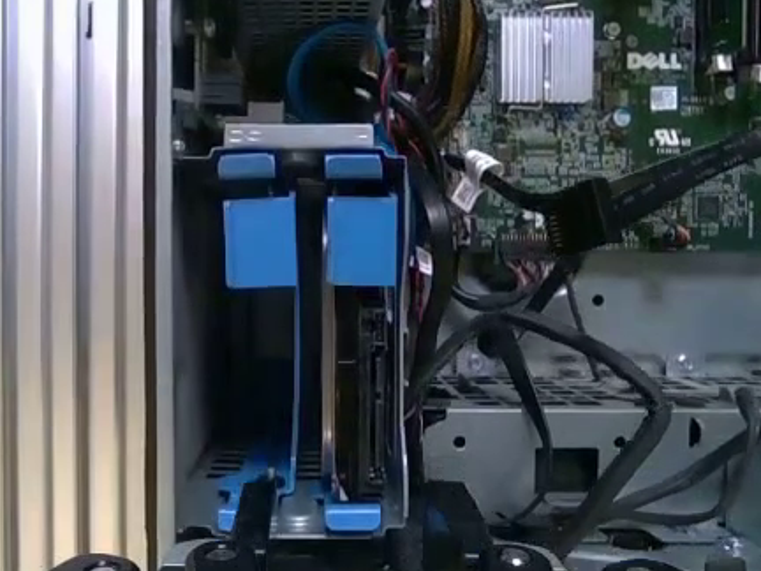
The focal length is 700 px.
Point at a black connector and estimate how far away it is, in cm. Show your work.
Pixel: (583, 224)
Opposite edges: (547, 225), (614, 208)
Size in pixels = √((614 − 547)² + (225 − 208)²) = 69 px
True size ≈ 1.5 cm
Distance from the camera = focal length × true size / size in pixels = 700 × 1.5 / 69 = 15.2 cm
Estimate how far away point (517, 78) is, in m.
0.33
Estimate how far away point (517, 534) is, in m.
0.25
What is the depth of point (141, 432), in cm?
36.2
